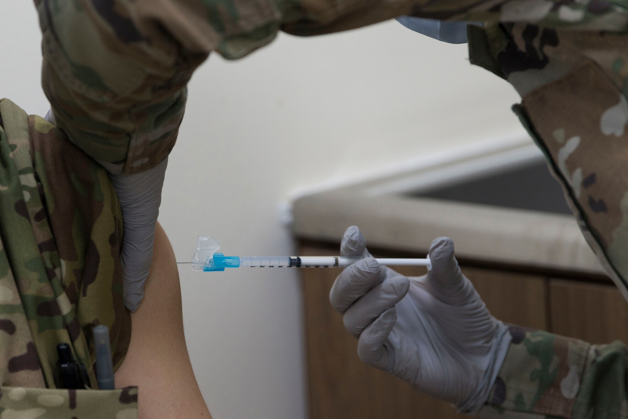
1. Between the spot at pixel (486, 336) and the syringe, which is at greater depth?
the spot at pixel (486, 336)
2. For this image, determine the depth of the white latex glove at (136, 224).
approx. 55.9 cm
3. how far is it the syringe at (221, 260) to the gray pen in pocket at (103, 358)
approx. 11.1 cm
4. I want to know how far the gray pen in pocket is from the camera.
approx. 51.0 cm
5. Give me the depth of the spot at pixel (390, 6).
approx. 46.7 cm
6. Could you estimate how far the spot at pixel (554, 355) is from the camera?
approx. 68.0 cm
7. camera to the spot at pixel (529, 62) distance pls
approx. 53.8 cm
